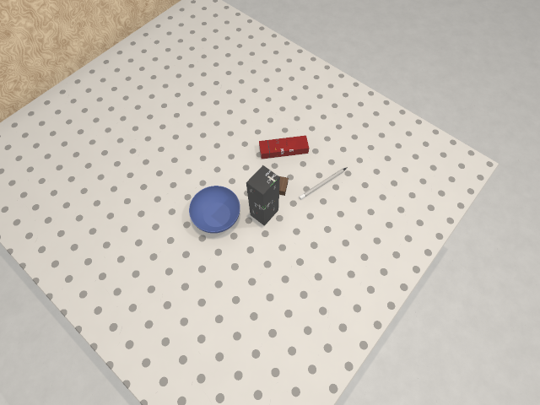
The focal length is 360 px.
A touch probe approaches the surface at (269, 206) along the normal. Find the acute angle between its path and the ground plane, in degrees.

0

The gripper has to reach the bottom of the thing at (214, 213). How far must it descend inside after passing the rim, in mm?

32

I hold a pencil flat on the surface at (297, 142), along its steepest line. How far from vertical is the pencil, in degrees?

90

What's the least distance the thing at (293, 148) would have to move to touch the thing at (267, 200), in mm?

102

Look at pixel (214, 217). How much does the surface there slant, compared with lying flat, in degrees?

0

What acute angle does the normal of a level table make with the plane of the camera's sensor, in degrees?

64

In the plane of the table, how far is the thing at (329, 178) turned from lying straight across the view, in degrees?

35

